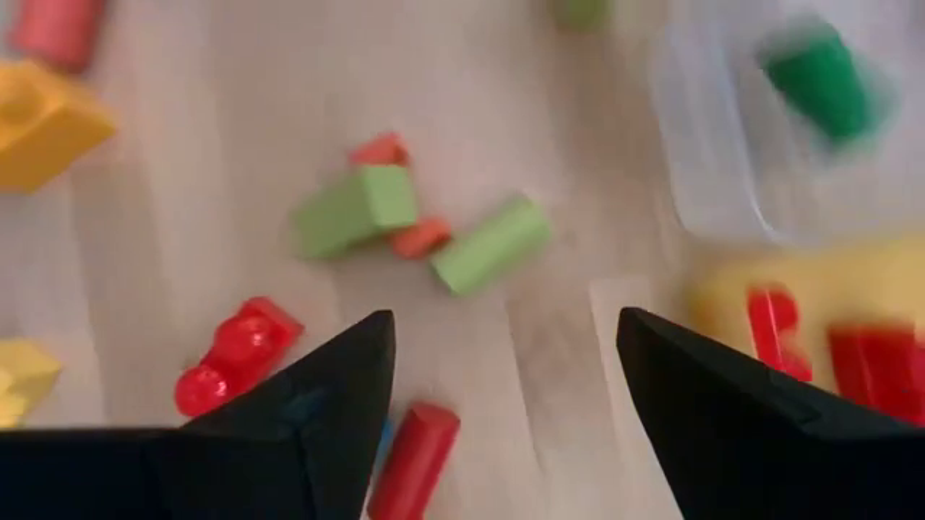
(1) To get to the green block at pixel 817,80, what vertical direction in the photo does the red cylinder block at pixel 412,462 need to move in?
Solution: up
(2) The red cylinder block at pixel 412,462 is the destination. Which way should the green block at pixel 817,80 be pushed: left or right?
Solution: left
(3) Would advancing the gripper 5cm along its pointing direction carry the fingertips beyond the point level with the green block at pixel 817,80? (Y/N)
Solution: N
